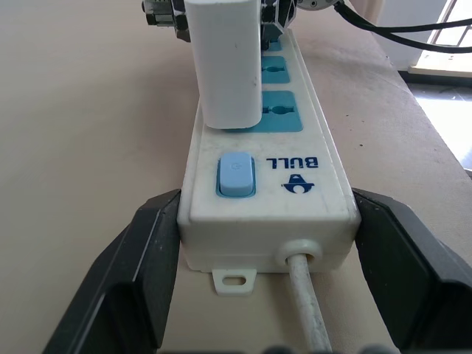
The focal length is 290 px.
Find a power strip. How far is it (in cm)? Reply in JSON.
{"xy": [268, 197], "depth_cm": 9.2}
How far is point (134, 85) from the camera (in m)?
0.196
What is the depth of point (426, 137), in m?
0.165
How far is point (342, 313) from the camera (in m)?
0.098
